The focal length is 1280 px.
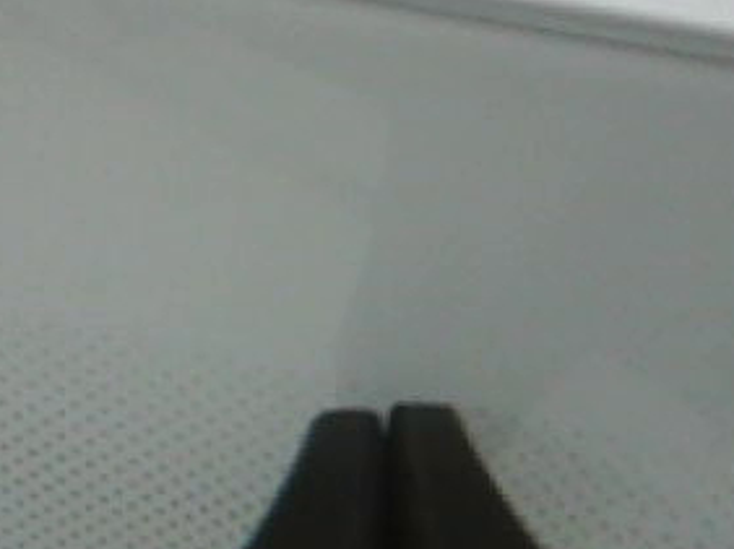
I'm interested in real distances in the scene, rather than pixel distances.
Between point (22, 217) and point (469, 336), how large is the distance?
42 mm

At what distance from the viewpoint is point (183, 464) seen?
0.129m

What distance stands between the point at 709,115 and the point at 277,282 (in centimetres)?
4.1

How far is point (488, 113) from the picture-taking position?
0.105m

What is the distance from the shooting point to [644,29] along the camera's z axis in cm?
9.8

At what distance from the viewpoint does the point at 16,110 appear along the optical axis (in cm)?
11.3

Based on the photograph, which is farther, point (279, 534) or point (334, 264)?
point (334, 264)

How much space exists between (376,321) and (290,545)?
0.029m

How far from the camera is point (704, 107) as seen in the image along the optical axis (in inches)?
3.99

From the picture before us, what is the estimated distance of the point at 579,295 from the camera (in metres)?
0.113

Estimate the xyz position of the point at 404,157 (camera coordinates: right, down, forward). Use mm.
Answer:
(3, -10, 108)

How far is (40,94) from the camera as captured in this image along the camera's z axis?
111 mm

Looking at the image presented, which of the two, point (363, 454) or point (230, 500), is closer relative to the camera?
point (363, 454)

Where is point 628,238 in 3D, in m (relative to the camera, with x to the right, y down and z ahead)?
(0.022, -0.003, 0.109)

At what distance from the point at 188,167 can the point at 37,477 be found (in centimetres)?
4.0

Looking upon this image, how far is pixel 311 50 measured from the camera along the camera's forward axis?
10.5 cm

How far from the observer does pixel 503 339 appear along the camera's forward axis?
0.381 ft

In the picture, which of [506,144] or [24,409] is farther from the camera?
[24,409]

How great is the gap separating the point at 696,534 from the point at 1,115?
0.075 m

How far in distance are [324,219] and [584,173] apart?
0.076 ft

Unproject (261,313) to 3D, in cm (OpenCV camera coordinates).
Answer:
(-1.0, 0.4, 11.9)
